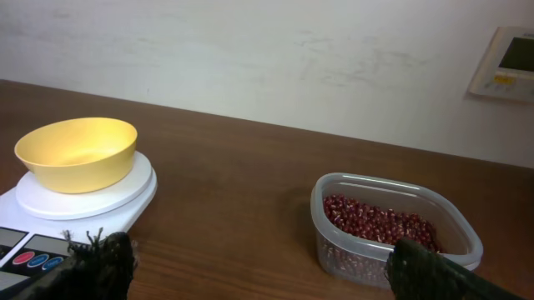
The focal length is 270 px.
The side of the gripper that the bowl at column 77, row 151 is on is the left.
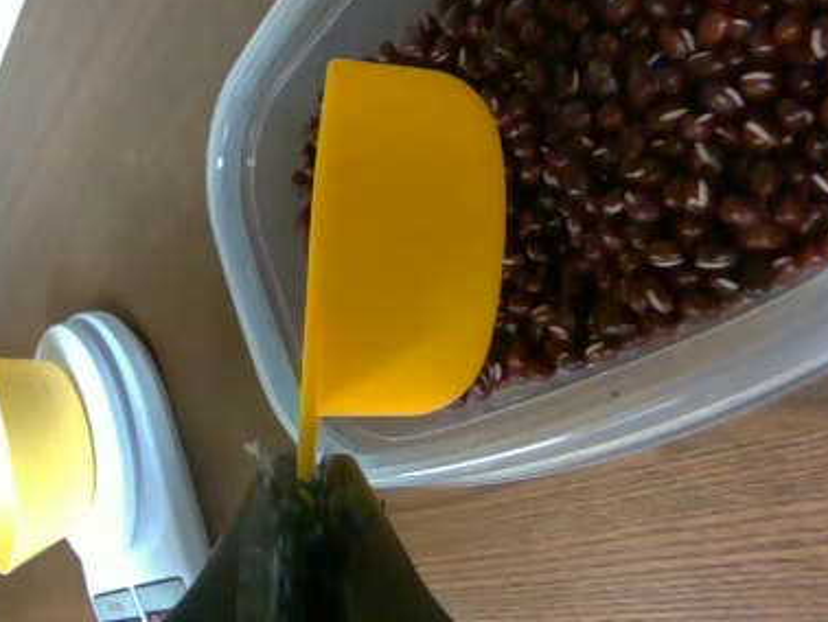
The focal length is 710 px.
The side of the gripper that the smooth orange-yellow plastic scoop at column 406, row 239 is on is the right.
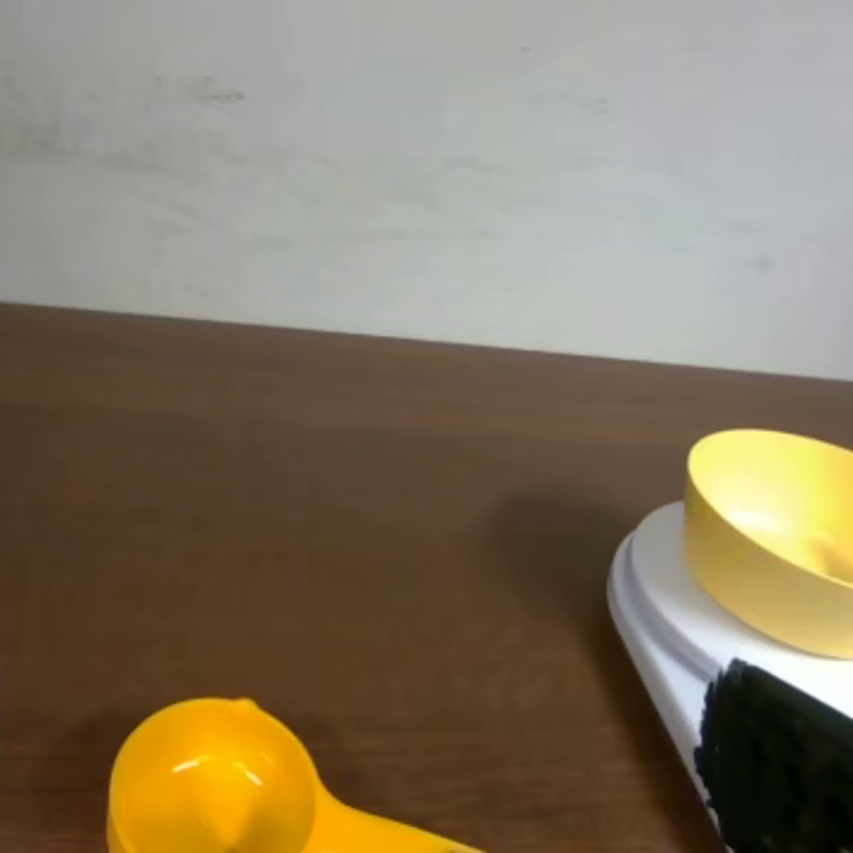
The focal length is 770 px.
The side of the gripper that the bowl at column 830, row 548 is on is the right.
